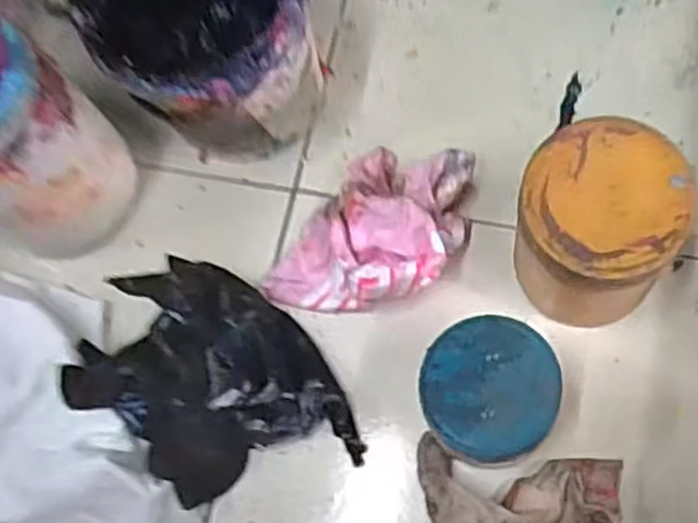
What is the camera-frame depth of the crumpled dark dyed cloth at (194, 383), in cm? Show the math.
Opposite edges: (137, 275), (359, 466)
True size across the view ~ 17.3 cm
Apparent size = sqrt((359 - 137)**2 + (466 - 275)**2) = 293 px
Focal length ~ 800 px
Distance from the camera = focal length * true size / apparent size = 800 * 17.3 / 293 = 47.2 cm
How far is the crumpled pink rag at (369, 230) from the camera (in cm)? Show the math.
Opposite edges: (454, 149), (323, 313)
True size across the view ~ 12.9 cm
Apparent size = sqrt((454 - 323)**2 + (313 - 149)**2) = 210 px
Distance from the camera = focal length * true size / apparent size = 800 * 12.9 / 210 = 49.1 cm
